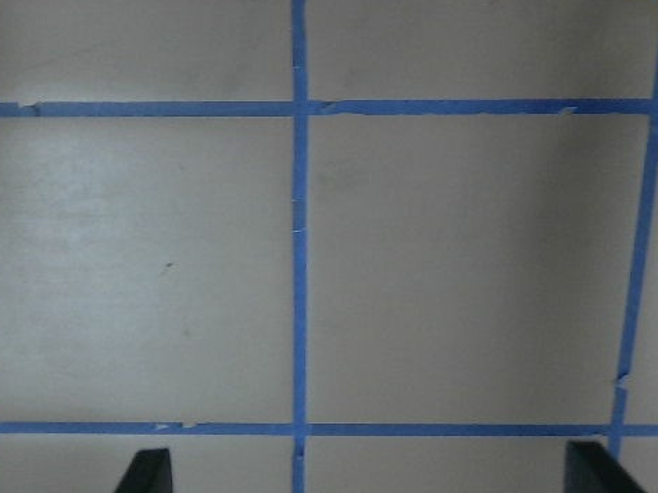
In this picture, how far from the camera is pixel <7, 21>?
Approximately 41.9 centimetres.
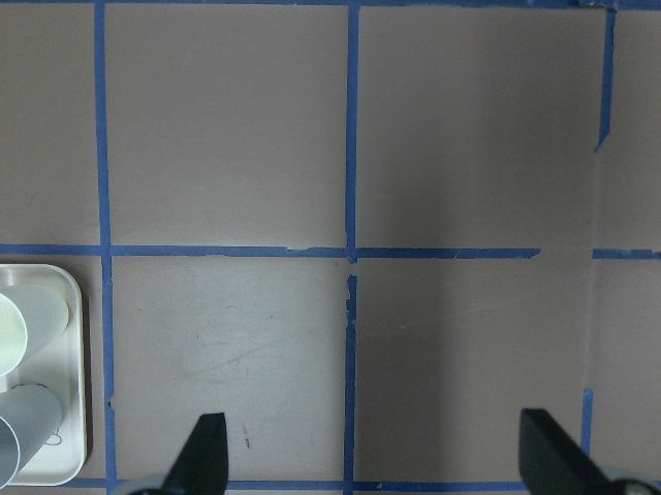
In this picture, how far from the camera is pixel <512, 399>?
Approximately 48.3 centimetres.
